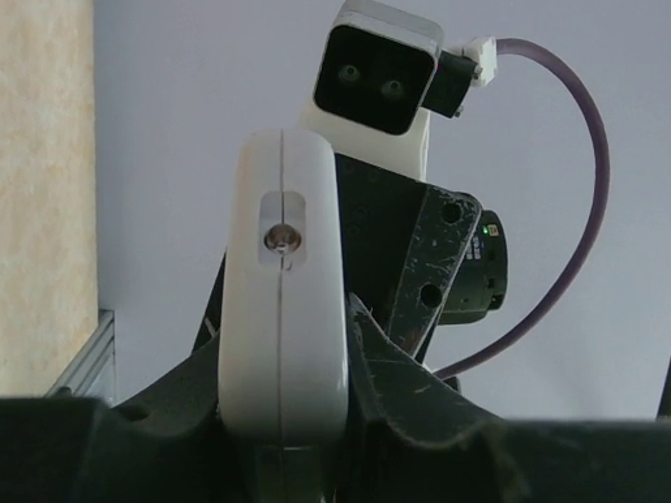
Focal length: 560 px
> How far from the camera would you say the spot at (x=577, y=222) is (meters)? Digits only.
0.908
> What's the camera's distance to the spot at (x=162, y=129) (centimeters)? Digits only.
80.5
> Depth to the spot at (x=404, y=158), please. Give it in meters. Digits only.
0.233
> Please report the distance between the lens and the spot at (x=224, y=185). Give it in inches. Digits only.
33.0
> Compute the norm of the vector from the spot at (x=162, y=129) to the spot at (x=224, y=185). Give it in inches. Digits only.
4.8
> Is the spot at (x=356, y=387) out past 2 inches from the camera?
yes
